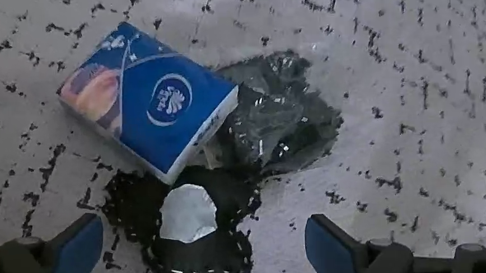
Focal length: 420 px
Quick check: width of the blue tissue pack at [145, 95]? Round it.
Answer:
5 cm
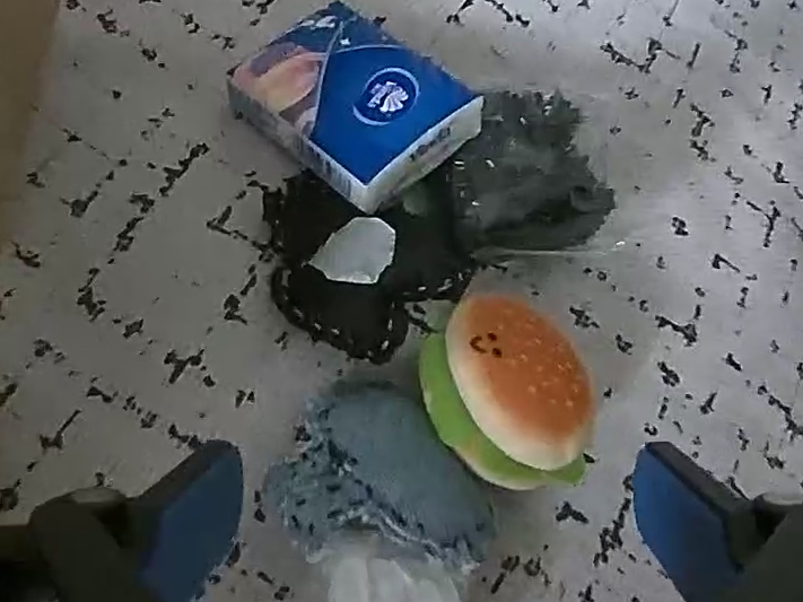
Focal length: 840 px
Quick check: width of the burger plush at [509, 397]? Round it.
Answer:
5 cm
